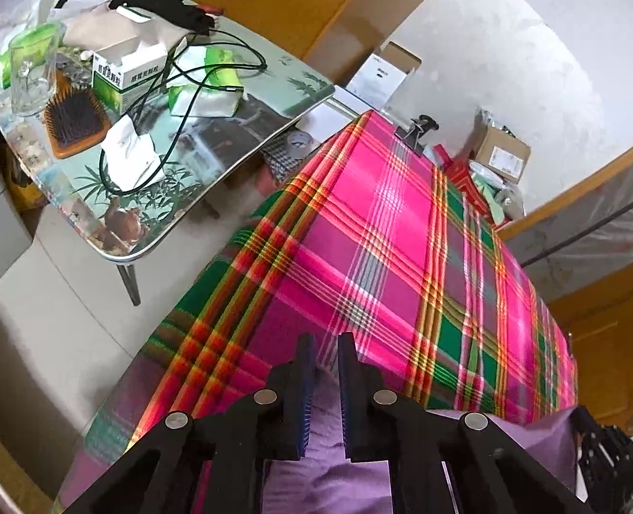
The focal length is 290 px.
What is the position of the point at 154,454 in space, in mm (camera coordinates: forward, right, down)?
(51, -41, 48)

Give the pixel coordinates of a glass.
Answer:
(32,78)

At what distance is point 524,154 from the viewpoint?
0.81 m

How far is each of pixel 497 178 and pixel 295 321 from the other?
100.4 cm

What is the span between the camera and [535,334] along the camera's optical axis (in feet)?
1.17

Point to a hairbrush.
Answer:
(76, 122)

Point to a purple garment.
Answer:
[327, 482]

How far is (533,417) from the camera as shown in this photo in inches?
10.58

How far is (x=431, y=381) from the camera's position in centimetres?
20.3

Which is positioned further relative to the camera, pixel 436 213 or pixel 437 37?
pixel 437 37

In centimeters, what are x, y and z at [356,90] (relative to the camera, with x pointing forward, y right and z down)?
(94.3, 14.2, -61.9)

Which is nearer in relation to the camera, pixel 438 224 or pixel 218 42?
pixel 438 224

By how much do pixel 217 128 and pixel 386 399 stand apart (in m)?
0.40

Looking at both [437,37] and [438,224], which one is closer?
[438,224]

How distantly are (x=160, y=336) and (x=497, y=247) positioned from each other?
0.44m

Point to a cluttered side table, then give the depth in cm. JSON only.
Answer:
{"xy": [285, 82], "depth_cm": 50.1}

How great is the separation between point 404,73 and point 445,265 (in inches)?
35.43

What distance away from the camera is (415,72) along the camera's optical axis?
0.93 metres

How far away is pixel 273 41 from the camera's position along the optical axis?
0.57m

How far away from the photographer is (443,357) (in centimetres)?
22.2

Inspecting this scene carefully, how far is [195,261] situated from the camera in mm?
861
